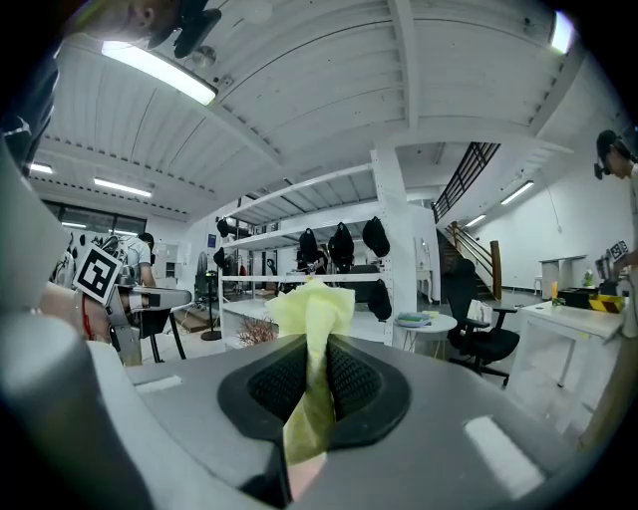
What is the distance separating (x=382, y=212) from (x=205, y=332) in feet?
10.02

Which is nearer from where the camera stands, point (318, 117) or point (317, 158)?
point (318, 117)

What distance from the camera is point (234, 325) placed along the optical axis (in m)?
2.19

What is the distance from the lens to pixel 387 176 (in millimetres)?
1356

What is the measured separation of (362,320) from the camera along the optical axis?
1237 millimetres

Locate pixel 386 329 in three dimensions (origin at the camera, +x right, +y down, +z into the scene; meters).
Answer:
(0.444, 0.476, 0.880)

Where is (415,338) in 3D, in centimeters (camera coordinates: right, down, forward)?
(83.9, 70.8, 107.8)

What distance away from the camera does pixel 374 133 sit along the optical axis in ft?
4.88

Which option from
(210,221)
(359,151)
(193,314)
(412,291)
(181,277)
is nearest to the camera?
(412,291)

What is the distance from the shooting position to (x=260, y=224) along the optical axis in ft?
7.42

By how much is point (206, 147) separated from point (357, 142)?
211.5cm

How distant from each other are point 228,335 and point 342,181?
2.53 m

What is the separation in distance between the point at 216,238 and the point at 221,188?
90.68 inches

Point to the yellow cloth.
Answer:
(310,328)

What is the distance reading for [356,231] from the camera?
1.34 meters

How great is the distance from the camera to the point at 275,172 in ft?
7.08

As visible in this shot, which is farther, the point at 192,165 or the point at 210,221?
the point at 210,221

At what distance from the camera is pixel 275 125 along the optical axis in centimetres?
149.3
